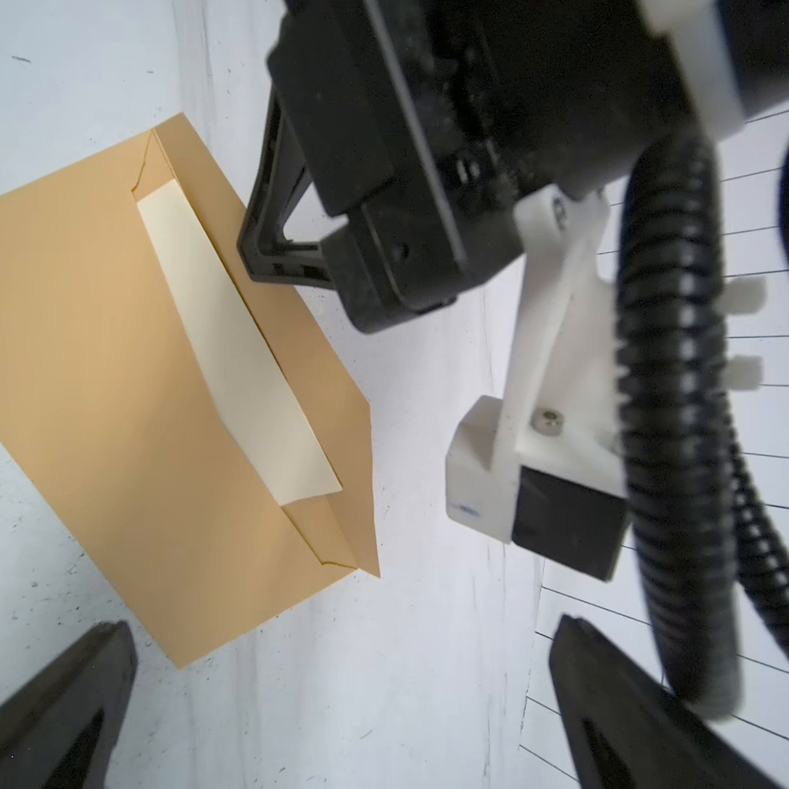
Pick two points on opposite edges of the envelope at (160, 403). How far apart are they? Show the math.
Real size ≈ 23.8 cm
Edges: (24, 187), (288, 607)
Size in pixels = √((288 - 24)² + (607 - 187)²) = 496 px
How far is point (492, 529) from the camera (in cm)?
13.3
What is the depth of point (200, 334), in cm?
20.8
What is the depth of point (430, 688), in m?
0.422
